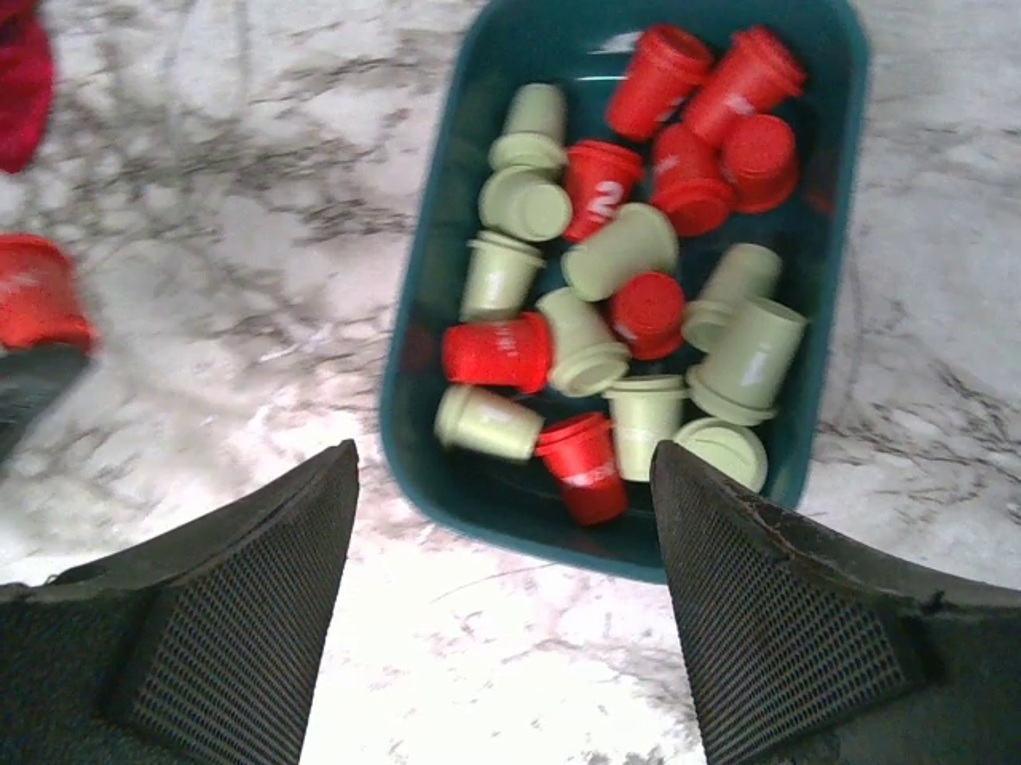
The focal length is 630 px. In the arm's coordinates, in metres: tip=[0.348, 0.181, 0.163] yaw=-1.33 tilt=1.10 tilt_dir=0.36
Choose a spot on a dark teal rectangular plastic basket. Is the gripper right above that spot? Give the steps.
Dark teal rectangular plastic basket: at (568, 43)
Going straight down, the gripper lands at: (568, 486)
Offset right in the picture ≈ 0.006 m
Offset up in the picture ≈ 0.210 m
Picture right, in the arm's axes = (cos(yaw), sin(yaw)) = (cos(-1.33), sin(-1.33)) = (0.238, -0.971)
Picture up, in the arm's axes = (-sin(yaw), cos(yaw)) = (0.971, 0.238)
Move = offset right * picture right + offset up * picture up = 0.006 * (0.238, -0.971) + 0.210 * (0.971, 0.238) = (0.205, 0.044) m
Target = tip + move = (0.348, 0.181) + (0.205, 0.044) = (0.553, 0.225) m
Length of the move = sqrt(0.205^2 + 0.044^2) = 0.210 m
Lined up (within 0.02 m)? 0.210 >= 0.02, so no
